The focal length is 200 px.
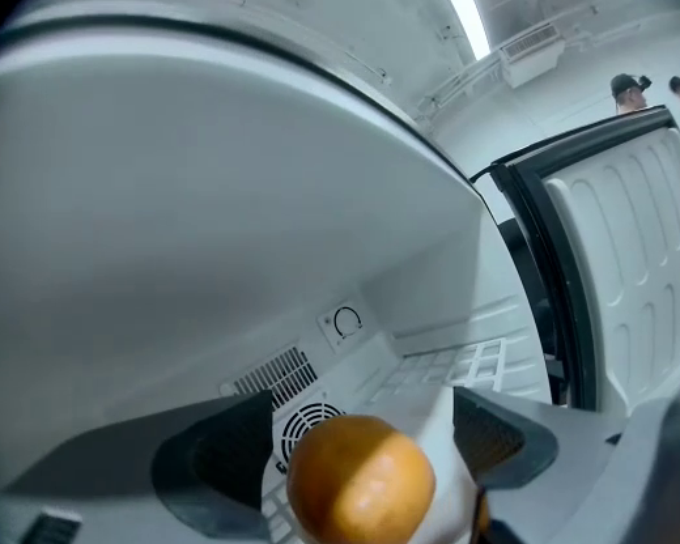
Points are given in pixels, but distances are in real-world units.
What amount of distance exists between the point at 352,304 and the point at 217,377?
195 millimetres

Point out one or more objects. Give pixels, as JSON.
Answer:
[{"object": "strip light", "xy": [463, 9]}]

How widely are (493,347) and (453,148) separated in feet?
12.53

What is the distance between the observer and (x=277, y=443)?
154 mm

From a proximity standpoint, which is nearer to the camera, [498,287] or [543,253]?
[543,253]

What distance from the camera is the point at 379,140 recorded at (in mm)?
41

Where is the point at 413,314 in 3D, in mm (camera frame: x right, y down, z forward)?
(101, 58, 253)

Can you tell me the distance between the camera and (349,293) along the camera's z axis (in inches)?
11.58

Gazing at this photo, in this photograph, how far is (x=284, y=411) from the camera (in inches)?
6.95

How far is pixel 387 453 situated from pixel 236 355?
0.558 ft

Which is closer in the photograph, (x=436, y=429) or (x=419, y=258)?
(x=436, y=429)

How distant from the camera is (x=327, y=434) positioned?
80mm

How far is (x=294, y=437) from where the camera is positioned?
6.38 inches

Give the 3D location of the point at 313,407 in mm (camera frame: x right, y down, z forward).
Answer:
(-34, 149, 191)

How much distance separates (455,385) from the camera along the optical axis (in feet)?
0.49

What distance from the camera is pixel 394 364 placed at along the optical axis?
0.28m

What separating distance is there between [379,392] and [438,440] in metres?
0.14

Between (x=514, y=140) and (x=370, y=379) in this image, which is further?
(x=514, y=140)
